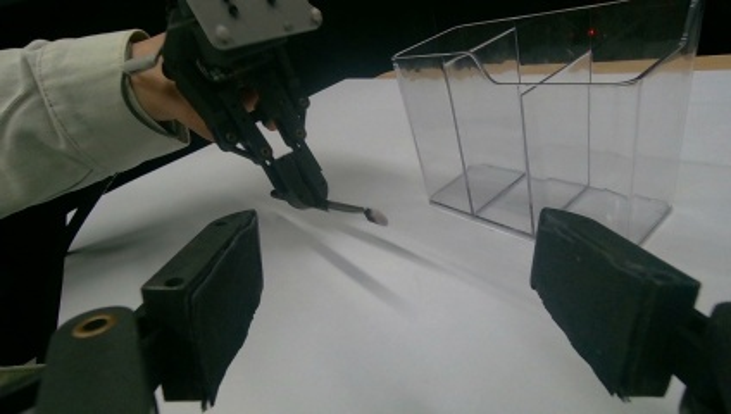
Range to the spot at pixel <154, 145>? About 29.0 cm.
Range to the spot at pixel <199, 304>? About 6.4 cm.
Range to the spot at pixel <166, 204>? About 41.8 cm.
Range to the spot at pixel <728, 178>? About 20.1 cm.
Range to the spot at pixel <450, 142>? About 21.5 cm.
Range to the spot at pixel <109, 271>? About 32.0 cm.
